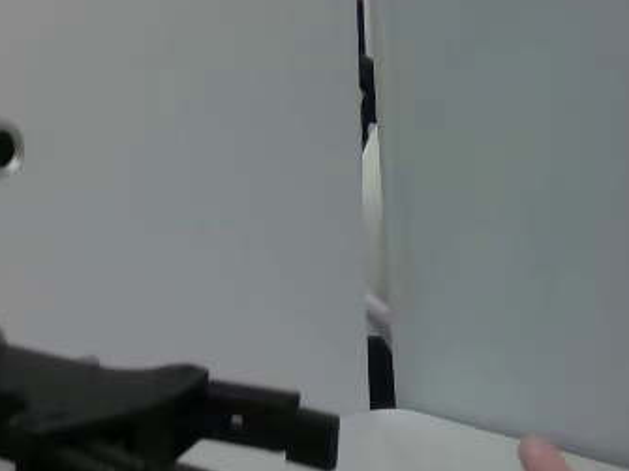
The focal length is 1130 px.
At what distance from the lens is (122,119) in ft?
2.866

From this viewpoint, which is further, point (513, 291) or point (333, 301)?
point (333, 301)

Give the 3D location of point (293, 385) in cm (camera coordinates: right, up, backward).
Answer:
(-1.7, -12.3, -94.4)

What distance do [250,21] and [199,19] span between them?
0.145ft

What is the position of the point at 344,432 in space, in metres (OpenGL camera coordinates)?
(0.024, -0.156, -0.913)

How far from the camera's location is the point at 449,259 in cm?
91.7

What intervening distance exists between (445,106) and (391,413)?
0.265m

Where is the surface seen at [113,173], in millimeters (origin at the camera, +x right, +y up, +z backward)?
(-152, 47, -871)

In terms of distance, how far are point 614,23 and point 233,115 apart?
12.51 inches

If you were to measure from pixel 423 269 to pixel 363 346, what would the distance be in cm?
8.6

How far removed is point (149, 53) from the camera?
34.69 inches

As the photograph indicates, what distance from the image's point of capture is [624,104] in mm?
745

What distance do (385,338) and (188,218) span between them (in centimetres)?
21.7

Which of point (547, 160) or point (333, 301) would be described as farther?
point (333, 301)

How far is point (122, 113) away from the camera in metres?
0.873

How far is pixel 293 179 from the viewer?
0.940m

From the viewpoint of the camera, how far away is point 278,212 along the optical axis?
0.935m

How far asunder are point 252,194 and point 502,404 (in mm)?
258

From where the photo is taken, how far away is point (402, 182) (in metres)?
0.966

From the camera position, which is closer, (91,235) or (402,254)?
(91,235)

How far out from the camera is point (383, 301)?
1001 millimetres
